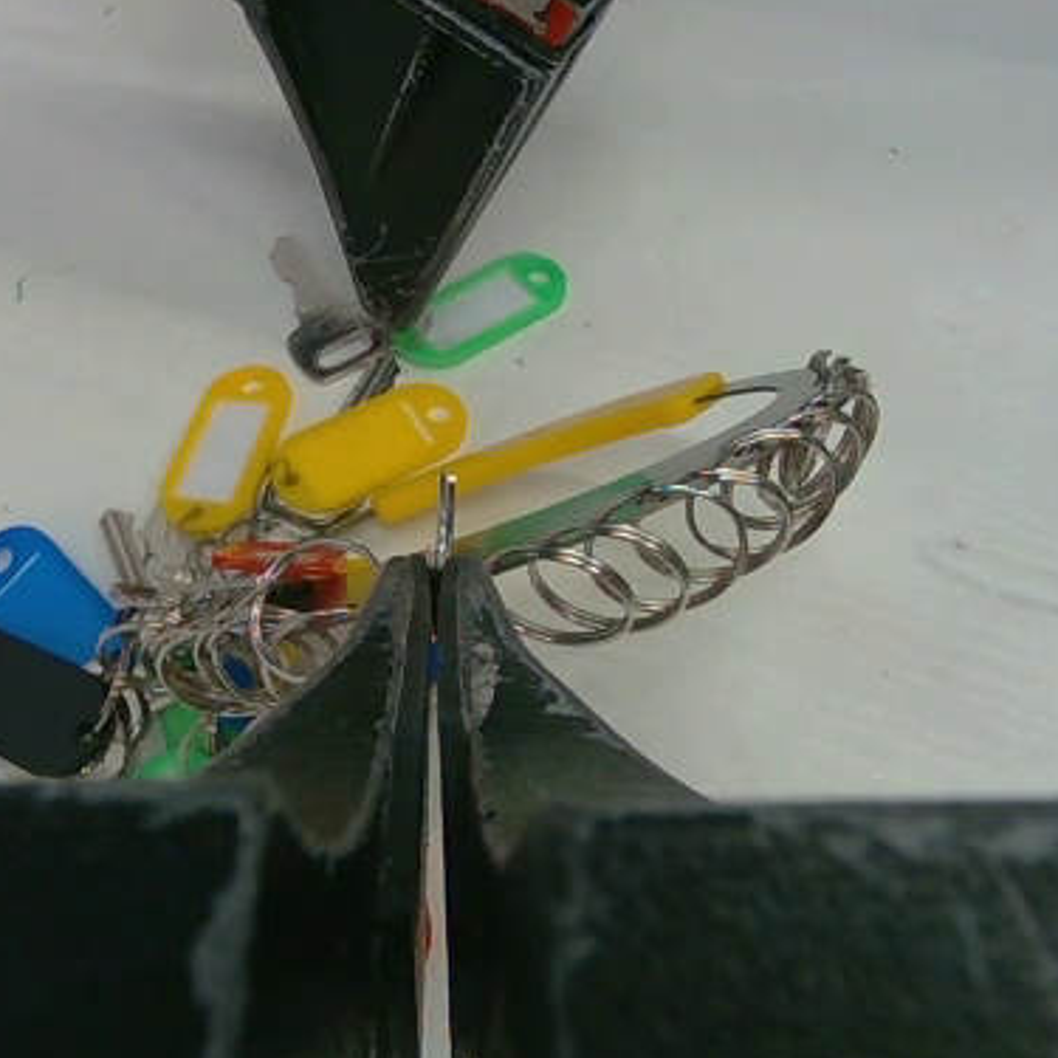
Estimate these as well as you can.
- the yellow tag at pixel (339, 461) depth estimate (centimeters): 25
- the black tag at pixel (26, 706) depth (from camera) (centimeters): 22
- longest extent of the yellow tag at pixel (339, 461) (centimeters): 5
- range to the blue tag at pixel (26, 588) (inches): 9
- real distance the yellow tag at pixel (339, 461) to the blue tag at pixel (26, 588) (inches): 3
